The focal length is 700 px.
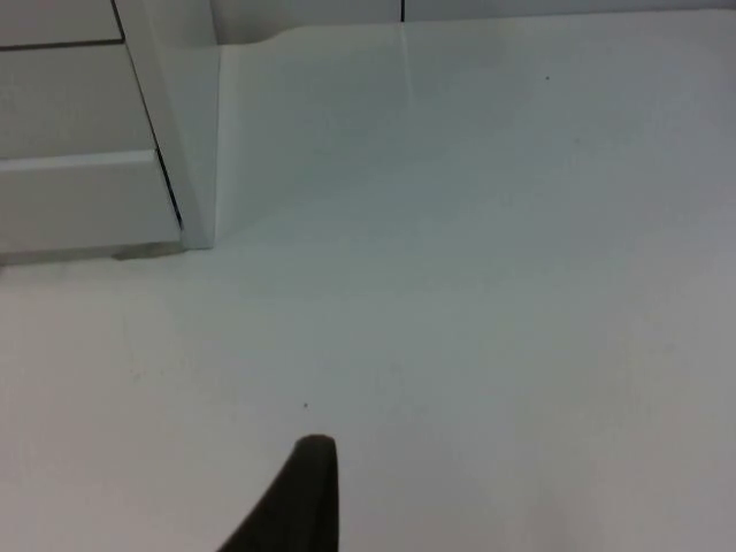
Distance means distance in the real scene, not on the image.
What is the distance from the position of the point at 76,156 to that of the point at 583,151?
39.9 centimetres

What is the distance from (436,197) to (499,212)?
0.170 ft

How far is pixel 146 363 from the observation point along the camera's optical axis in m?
0.461

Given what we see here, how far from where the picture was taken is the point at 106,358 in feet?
1.523

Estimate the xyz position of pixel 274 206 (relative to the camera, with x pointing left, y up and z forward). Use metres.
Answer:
(0.074, 0.072, 0.558)

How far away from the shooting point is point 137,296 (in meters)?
0.499

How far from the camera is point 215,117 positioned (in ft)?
1.997

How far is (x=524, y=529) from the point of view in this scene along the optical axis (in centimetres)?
38.9

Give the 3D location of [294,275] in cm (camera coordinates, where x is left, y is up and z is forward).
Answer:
(5.2, 1.5, 51.1)

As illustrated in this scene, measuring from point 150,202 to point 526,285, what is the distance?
268 millimetres

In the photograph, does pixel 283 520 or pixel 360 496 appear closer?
pixel 283 520

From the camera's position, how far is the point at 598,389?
1.463 ft

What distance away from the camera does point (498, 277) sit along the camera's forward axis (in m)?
0.508

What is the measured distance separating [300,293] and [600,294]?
21.2 centimetres

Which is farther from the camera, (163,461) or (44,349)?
(44,349)

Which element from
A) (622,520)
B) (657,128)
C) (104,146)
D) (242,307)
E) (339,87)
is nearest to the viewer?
(622,520)

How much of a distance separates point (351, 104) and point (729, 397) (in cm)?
39.7

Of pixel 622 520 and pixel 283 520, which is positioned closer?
pixel 283 520

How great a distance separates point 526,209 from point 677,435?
0.683 ft

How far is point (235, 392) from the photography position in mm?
446

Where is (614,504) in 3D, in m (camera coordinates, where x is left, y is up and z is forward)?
(-0.139, -0.117, 0.398)

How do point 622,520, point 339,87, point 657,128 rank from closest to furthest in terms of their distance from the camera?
point 622,520 < point 657,128 < point 339,87

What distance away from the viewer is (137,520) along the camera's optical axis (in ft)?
1.292
